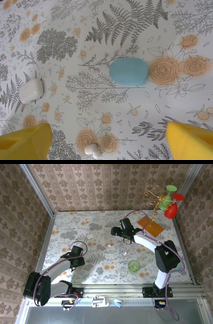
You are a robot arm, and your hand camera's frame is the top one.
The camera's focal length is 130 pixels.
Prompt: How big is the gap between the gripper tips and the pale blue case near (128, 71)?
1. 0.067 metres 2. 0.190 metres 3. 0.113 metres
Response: 3.

